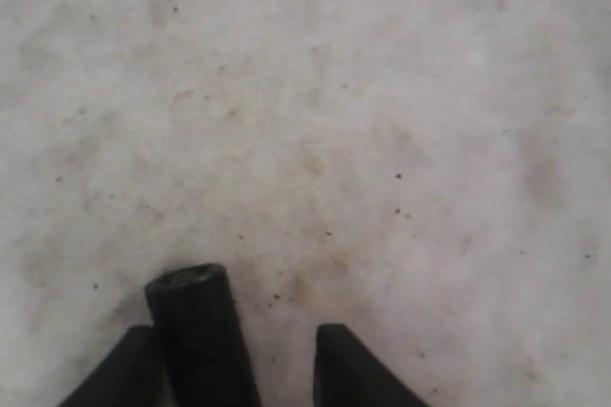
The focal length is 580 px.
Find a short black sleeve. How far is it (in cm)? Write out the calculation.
Position in the image: (202, 350)
Edge pixels: (164, 365), (245, 343)
Span in the image = √((245 − 164)² + (365 − 343)²) = 84 px
Actual span ≈ 1.7 cm
Distance = focal length × actual span ÷ span in the image = 580 × 1.7 ÷ 84 = 11.7 cm
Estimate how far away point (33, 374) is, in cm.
12.5
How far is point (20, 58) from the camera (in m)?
0.124
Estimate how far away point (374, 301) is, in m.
0.139
